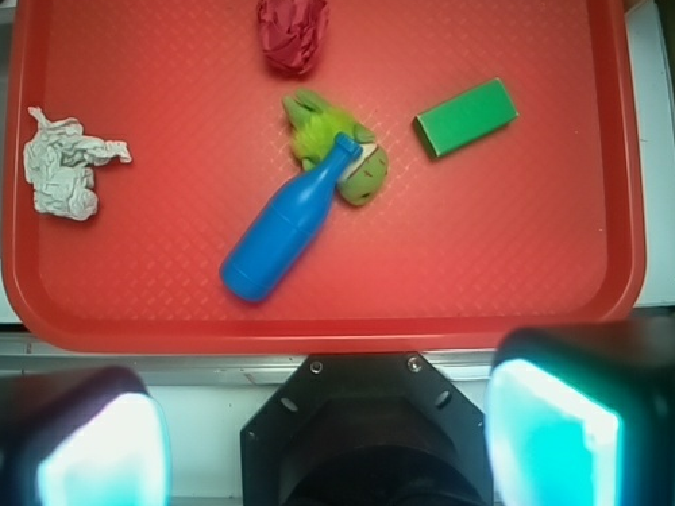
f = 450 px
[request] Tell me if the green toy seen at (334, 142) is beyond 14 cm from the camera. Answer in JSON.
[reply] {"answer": true}
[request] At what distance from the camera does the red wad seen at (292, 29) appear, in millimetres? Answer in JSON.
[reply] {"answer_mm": 249}
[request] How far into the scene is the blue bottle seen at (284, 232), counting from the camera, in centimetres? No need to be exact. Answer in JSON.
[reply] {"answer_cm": 25}
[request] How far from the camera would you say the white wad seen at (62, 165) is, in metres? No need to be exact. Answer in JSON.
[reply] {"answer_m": 0.26}
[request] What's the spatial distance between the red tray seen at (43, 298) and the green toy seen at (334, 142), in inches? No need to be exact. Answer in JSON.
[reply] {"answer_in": 8}
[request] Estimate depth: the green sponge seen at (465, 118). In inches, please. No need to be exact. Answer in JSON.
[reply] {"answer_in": 11}
